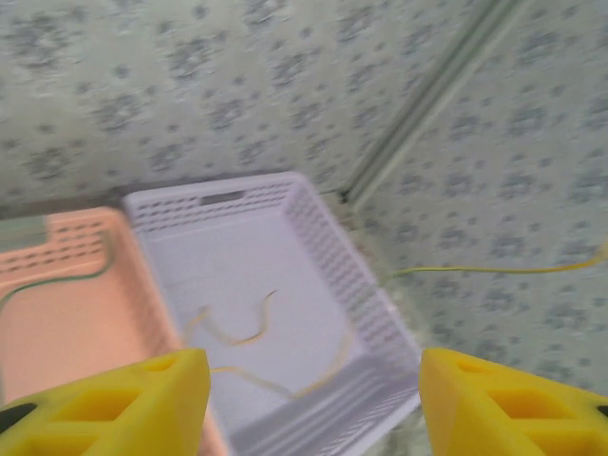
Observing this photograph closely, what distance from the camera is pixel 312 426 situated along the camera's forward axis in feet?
1.379

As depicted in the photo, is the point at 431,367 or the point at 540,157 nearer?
the point at 431,367

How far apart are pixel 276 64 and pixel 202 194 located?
17.6cm

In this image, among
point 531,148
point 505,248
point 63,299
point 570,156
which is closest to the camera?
point 63,299

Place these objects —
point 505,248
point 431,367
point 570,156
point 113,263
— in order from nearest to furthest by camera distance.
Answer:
point 431,367
point 113,263
point 570,156
point 505,248

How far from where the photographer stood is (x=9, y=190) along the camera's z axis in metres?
0.369

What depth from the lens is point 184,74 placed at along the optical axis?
35.8 cm

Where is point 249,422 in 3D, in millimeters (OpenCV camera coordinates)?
(-63, 207, 395)

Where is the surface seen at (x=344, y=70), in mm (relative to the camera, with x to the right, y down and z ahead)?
(44, -196, 461)

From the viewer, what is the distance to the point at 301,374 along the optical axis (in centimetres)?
45.2

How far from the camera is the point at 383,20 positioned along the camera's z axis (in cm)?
42.3

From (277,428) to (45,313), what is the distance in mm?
269

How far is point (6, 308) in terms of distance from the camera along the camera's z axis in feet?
1.178

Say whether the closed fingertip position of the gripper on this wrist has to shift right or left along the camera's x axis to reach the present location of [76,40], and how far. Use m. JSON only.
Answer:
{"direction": "left", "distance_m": 0.183}

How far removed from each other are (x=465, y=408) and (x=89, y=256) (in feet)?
1.430

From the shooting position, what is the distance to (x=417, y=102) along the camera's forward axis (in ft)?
1.863

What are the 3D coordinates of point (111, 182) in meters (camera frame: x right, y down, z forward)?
(-0.227, -0.053, 0.427)

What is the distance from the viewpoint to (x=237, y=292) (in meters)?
0.479

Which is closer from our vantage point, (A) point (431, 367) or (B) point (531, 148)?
(A) point (431, 367)

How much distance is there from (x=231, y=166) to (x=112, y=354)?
26.9cm

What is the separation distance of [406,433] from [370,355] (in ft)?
0.339

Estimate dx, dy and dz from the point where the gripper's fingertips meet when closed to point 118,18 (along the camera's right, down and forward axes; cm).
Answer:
(-15.1, -20.0, 19.6)

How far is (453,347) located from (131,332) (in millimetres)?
502

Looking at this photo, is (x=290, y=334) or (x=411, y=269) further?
(x=411, y=269)

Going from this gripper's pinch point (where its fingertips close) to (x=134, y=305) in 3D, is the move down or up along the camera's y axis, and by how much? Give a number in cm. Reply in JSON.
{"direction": "down", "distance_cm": 4.7}

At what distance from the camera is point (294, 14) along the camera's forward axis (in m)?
0.362

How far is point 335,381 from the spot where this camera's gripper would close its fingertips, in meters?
0.407
